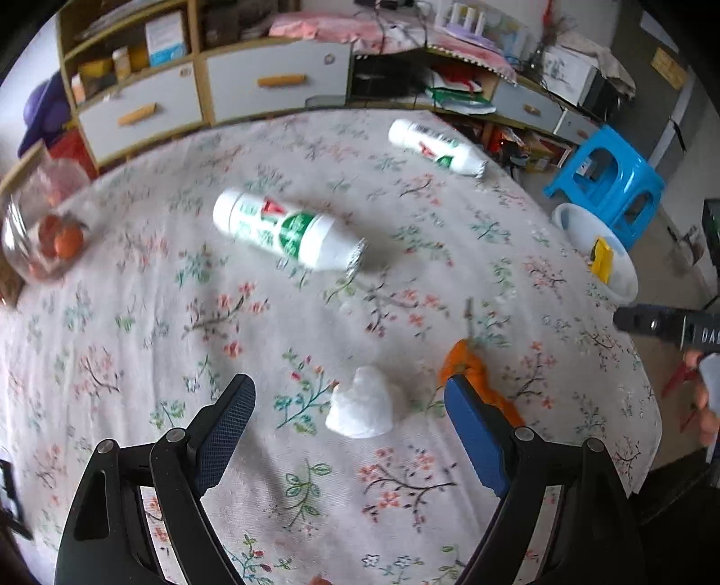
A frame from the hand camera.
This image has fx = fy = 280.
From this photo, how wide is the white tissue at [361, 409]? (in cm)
3.1
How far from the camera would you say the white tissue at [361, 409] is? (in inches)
5.0
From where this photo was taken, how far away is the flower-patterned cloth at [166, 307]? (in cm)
15.8
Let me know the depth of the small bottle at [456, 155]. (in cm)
25.3
